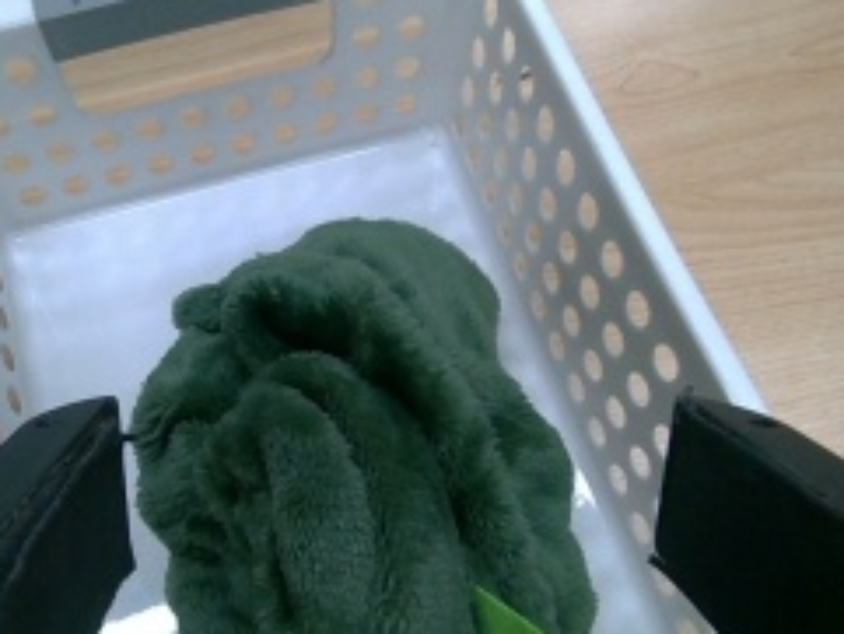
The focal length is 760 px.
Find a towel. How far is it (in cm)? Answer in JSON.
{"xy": [362, 506], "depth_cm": 12.3}
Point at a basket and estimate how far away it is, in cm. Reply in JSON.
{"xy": [604, 278], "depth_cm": 18.4}
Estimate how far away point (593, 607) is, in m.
0.177
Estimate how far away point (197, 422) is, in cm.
15.9
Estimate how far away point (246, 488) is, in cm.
13.6
